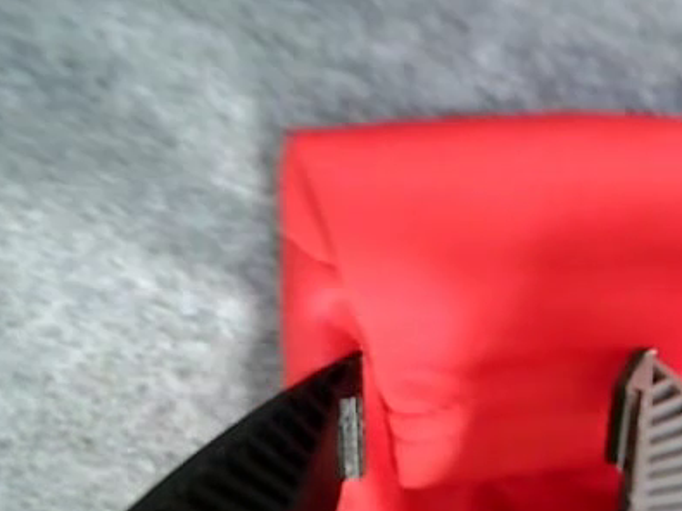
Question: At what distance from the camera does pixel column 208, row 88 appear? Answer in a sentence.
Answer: It's about 10 centimeters away.

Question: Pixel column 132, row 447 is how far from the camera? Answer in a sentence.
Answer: The depth is 15 centimeters.

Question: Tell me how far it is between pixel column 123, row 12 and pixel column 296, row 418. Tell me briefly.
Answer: Looks like 6 centimeters.

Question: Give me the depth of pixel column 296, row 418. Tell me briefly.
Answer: 11 centimeters from the camera.

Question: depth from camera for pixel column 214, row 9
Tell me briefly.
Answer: 10 centimeters, roughly.

